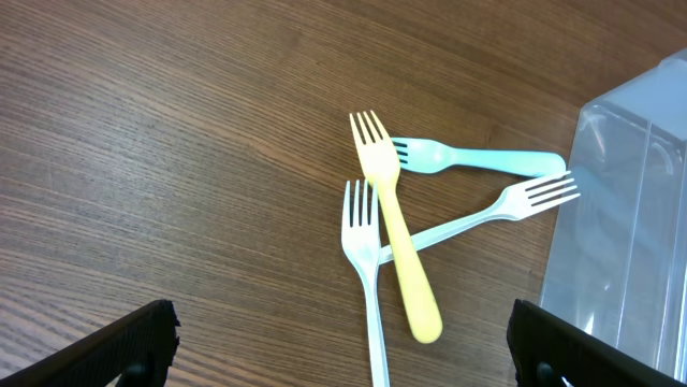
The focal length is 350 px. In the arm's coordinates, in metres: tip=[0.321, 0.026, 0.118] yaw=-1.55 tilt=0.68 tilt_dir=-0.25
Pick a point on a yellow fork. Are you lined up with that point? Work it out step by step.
Yellow fork: at (378, 156)
Where the gripper would land if it went straight down: (297, 286)
Error right in the image ≈ 0.048 m
Error up in the image ≈ 0.084 m
Image right, in the arm's axes = (cos(yaw), sin(yaw)) = (cos(-1.55), sin(-1.55)) = (0.021, -1.000)
Image up, in the arm's axes = (-sin(yaw), cos(yaw)) = (1.000, 0.021)
Move = error right * image right + error up * image up = 0.048 * (0.021, -1.000) + 0.084 * (1.000, 0.021) = (0.085, -0.046) m
Goal = tip + move = (0.321, 0.026) + (0.085, -0.046) = (0.406, -0.020) m
Length of the move = sqrt(0.085^2 + (-0.046)^2) = 0.097 m
Lined up (within 0.02 m)? 0.097 >= 0.02, so no
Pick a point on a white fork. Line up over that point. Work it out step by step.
White fork: at (519, 203)
Where the gripper would land if it went straight down: (297, 286)
Error right in the image ≈ 0.164 m
Error up in the image ≈ 0.060 m
Image right, in the arm's axes = (cos(yaw), sin(yaw)) = (cos(-1.55), sin(-1.55)) = (0.021, -1.000)
Image up, in the arm's axes = (-sin(yaw), cos(yaw)) = (1.000, 0.021)
Move = error right * image right + error up * image up = 0.164 * (0.021, -1.000) + 0.060 * (1.000, 0.021) = (0.063, -0.163) m
Goal = tip + move = (0.321, 0.026) + (0.063, -0.163) = (0.384, -0.137) m
Length of the move = sqrt(0.063^2 + (-0.163)^2) = 0.175 m
Lined up before the move (within 0.02 m)? 0.175 >= 0.02, so no
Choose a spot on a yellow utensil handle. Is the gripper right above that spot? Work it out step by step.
Yellow utensil handle: at (423, 315)
Where the gripper would land if it went straight down: (297, 286)
Error right in the image ≈ 0.082 m
Error up in the image ≈ -0.019 m
Image right, in the arm's axes = (cos(yaw), sin(yaw)) = (cos(-1.55), sin(-1.55)) = (0.021, -1.000)
Image up, in the arm's axes = (-sin(yaw), cos(yaw)) = (1.000, 0.021)
Move = error right * image right + error up * image up = 0.082 * (0.021, -1.000) + (-0.019) * (1.000, 0.021) = (-0.017, -0.082) m
Goal = tip + move = (0.321, 0.026) + (-0.017, -0.082) = (0.304, -0.056) m
Length of the move = sqrt((-0.017)^2 + (-0.082)^2) = 0.084 m
Lined up (within 0.02 m)? 0.084 >= 0.02, so no
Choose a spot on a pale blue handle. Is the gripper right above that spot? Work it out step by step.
Pale blue handle: at (526, 162)
Where the gripper would land if it went straight down: (297, 286)
Error right in the image ≈ 0.172 m
Error up in the image ≈ 0.091 m
Image right, in the arm's axes = (cos(yaw), sin(yaw)) = (cos(-1.55), sin(-1.55)) = (0.021, -1.000)
Image up, in the arm's axes = (-sin(yaw), cos(yaw)) = (1.000, 0.021)
Move = error right * image right + error up * image up = 0.172 * (0.021, -1.000) + 0.091 * (1.000, 0.021) = (0.095, -0.170) m
Goal = tip + move = (0.321, 0.026) + (0.095, -0.170) = (0.416, -0.144) m
Length of the move = sqrt(0.095^2 + (-0.170)^2) = 0.195 m
Lined up (within 0.02 m)? 0.195 >= 0.02, so no
